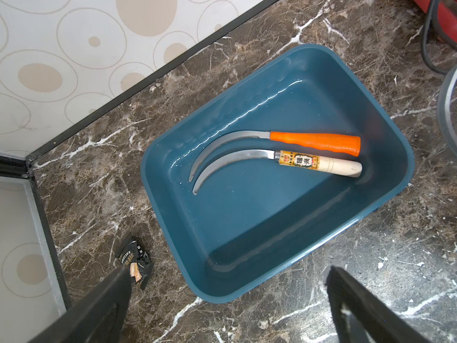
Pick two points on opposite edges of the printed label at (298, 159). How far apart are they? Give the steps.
Actual span ~ 6.1 cm
Opposite edges: (280, 157), (318, 163)
Apparent span = sqrt((318 - 280)**2 + (163 - 157)**2) = 38 px
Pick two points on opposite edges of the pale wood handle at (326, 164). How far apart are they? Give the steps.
Actual span ~ 12.7 cm
Opposite edges: (279, 157), (361, 170)
Apparent span = sqrt((361 - 279)**2 + (170 - 157)**2) = 83 px
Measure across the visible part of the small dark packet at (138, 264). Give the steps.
Actual span ~ 7.6 cm
Opposite edges: (122, 242), (149, 279)
Apparent span = sqrt((149 - 122)**2 + (279 - 242)**2) = 46 px
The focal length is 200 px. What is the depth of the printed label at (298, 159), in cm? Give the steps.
Distance = focal length * actual span / apparent span = 200 * 6.1 / 38 = 32.1 cm
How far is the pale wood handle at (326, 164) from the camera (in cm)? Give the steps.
Distance = focal length * actual span / apparent span = 200 * 12.7 / 83 = 30.6 cm
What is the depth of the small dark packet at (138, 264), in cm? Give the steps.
Distance = focal length * actual span / apparent span = 200 * 7.6 / 46 = 33.0 cm
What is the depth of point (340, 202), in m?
0.317
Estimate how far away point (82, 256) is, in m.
0.376
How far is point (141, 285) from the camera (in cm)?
33.8
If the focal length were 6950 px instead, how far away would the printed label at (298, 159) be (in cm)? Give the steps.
Distance = focal length * actual span / apparent span = 6950 * 6.1 / 38 = 1115.7 cm
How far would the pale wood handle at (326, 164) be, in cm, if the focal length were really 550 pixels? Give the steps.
Distance = focal length * actual span / apparent span = 550 * 12.7 / 83 = 84.2 cm
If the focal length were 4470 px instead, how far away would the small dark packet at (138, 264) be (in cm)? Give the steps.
Distance = focal length * actual span / apparent span = 4470 * 7.6 / 46 = 738.5 cm
